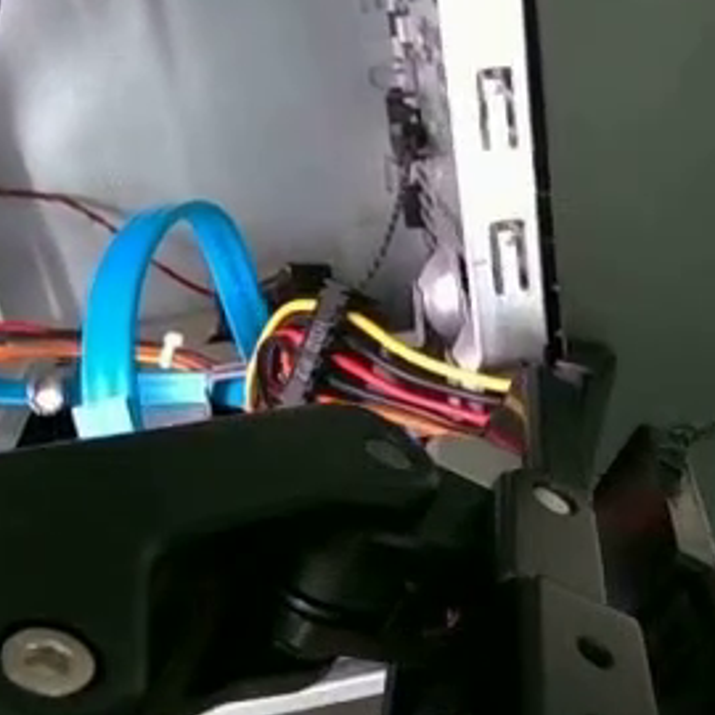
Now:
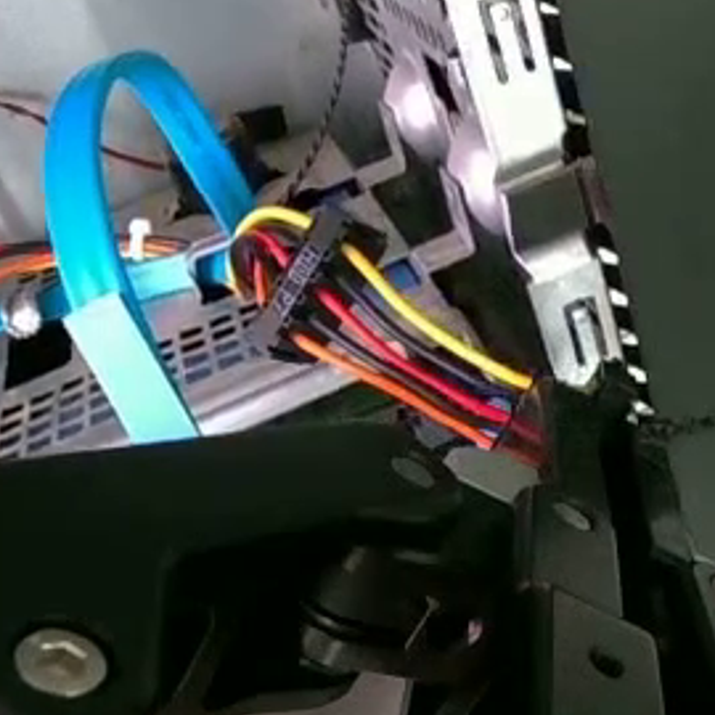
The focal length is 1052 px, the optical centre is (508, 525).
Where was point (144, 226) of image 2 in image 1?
[177, 339]
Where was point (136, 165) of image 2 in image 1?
[187, 287]
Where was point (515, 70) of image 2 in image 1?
[510, 284]
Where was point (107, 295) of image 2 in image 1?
[115, 397]
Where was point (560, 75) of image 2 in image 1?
[549, 294]
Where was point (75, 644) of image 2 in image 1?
on the gripper
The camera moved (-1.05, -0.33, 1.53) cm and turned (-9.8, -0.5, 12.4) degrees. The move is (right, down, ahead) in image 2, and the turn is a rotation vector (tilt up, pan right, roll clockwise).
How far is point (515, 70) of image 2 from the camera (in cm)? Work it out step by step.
Same point in image 1: (510, 284)
Lens distortion: small
With the camera's turn undone = (510, 284) rotated by (9.8, 0.5, -12.4) degrees = (445, 91)
Disparity in x = 445 − 515 = -70 px
Pixels from centre = 445 − 508 = -63 px
Depth = (focal length × move right − pixels from centre × move ahead) / disparity = (1052 × (-1.05) − (-63) × 1.53) / (-70) = (-1104.6 − (-96.39)) / (-70) = -1008.21 / (-70) = 14.4 cm
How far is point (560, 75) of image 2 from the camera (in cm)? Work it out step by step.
Same point in image 1: (549, 294)
Lens distortion: small
With the camera's turn undone = (549, 294) rotated by (9.8, 0.5, -12.4) degrees = (487, 93)
Disparity in x = 487 − 560 = -73 px
Pixels from centre = 487 − 508 = -21 px
Depth = (focal length × move right − pixels from centre × move ahead) / disparity = (1052 × (-1.05) − (-21) × 1.53) / (-73) = (-1104.6 − (-32.13)) / (-73) = -1072.47 / (-73) = 14.7 cm
